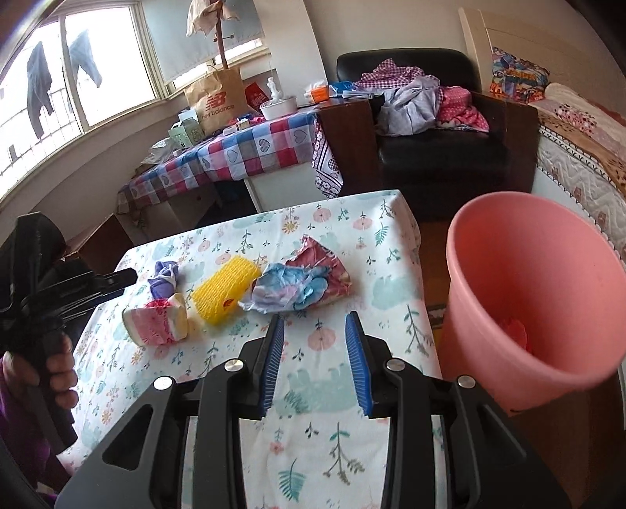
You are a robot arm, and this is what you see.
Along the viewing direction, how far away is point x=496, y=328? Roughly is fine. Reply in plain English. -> Approximately 11 centimetres.
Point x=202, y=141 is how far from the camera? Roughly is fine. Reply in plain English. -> It's 112 centimetres away.
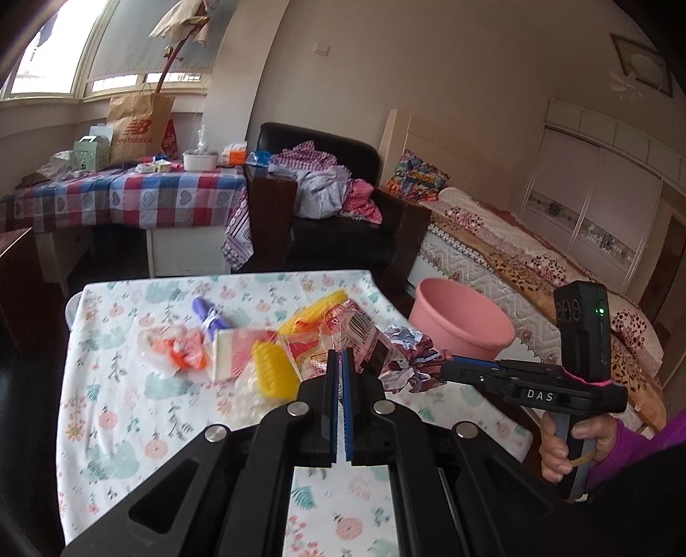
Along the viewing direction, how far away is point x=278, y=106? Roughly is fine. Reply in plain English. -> Approximately 130 centimetres.
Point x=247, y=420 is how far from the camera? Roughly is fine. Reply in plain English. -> It's 22 centimetres away.
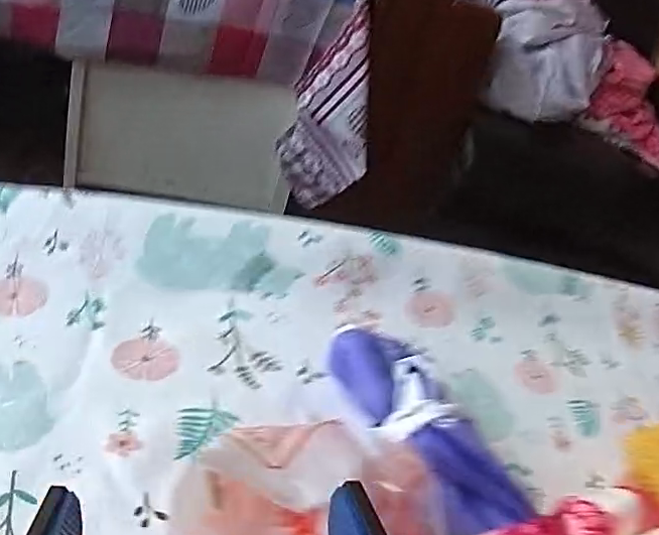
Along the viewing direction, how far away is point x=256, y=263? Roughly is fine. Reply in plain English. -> Approximately 26 centimetres.
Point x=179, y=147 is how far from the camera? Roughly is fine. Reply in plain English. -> It's 98 centimetres away.
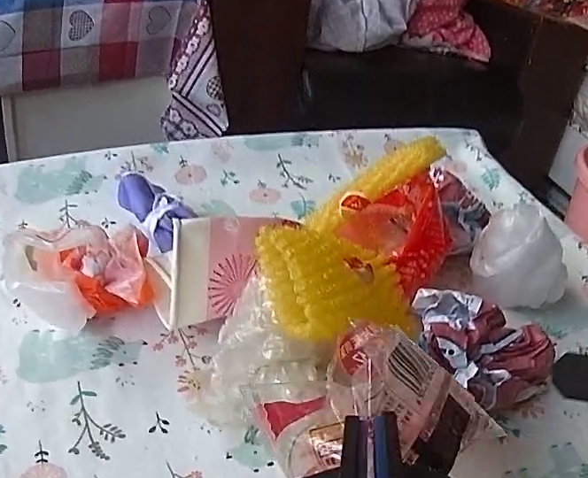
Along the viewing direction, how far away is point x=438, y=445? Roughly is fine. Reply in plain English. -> Approximately 14 centimetres.
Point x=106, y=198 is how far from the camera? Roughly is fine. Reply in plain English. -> It's 37 centimetres away.
